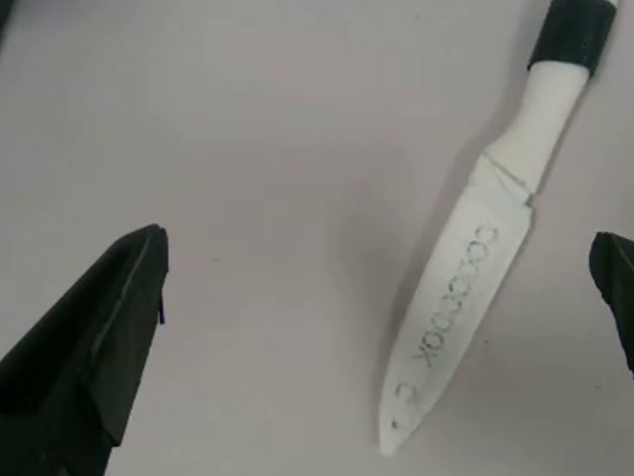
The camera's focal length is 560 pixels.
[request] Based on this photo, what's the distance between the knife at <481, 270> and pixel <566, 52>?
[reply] About 0.089 m, straight-line.
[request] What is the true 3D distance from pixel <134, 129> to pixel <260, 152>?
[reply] About 0.060 m, straight-line.
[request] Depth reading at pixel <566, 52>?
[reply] Close to 0.212 m.
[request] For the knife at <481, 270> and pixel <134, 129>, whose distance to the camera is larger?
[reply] Pixel <134, 129> is the farther one.
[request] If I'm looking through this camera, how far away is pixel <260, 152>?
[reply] Maybe 0.249 m.
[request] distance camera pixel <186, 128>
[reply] 0.256 m, roughly.
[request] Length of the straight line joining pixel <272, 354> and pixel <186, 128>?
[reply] Somewhere around 0.108 m.
